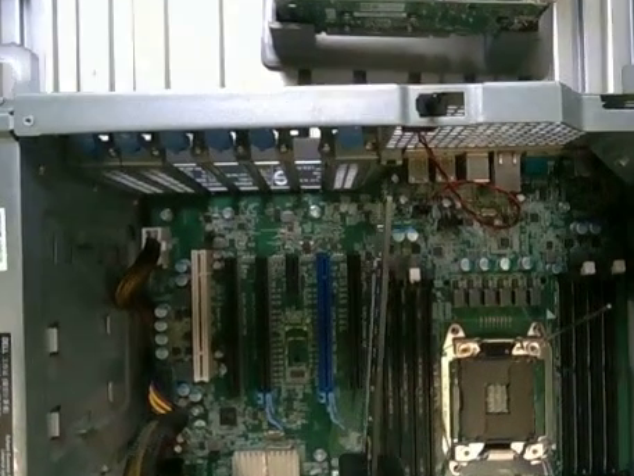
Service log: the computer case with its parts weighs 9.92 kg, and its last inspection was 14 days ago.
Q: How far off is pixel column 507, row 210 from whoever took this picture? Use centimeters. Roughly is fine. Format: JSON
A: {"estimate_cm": 37}
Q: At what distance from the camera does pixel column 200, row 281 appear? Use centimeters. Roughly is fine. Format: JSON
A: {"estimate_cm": 36}
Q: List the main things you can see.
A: Circuit board, processor socket, expansion slots, memory slots, cables, metal case
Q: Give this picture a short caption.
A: Inside an open desktop computer
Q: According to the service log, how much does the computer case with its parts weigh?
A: 9.92 kg
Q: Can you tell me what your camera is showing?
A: It shows the inside of an open metal computer case, with a green circuit board carrying expansion slots, memory slots and an exposed processor socket.
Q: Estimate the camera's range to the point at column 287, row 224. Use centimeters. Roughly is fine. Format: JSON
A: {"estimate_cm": 37}
